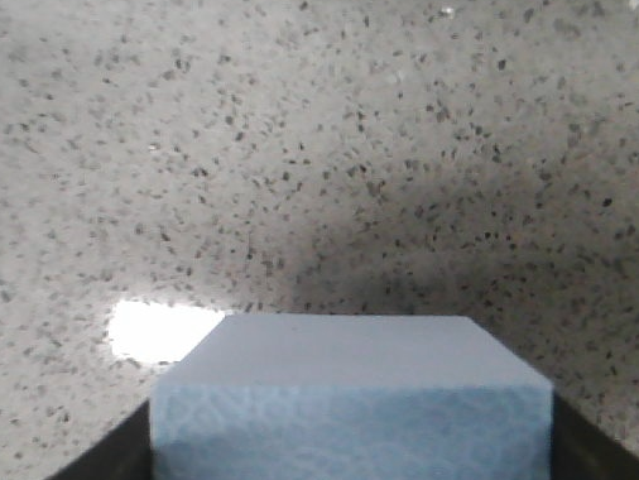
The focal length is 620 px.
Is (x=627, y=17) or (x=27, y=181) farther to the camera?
(x=27, y=181)

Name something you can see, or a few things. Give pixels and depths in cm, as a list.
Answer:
- block (350,441): 9.1 cm

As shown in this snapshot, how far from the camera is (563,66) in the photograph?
162 mm

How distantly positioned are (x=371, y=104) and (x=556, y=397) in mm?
97

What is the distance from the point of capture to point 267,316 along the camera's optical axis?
0.142 meters

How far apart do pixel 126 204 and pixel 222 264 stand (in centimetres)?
3.2

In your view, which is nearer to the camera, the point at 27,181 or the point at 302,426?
the point at 302,426

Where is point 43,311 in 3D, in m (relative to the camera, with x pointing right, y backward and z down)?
(-0.080, -0.185, 0.021)

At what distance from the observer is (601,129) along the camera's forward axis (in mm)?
162

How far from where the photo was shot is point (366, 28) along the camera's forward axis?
16.7 cm

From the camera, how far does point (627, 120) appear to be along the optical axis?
0.161m

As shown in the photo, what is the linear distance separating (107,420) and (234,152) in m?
0.087

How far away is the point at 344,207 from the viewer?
172 mm

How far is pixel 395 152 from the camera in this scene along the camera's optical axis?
16.9 centimetres

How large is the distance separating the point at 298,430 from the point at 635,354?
0.115 m

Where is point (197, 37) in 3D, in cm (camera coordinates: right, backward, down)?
(-3.3, -17.3, -5.5)

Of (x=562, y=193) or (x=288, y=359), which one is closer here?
(x=288, y=359)

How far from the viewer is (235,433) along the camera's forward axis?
92 millimetres
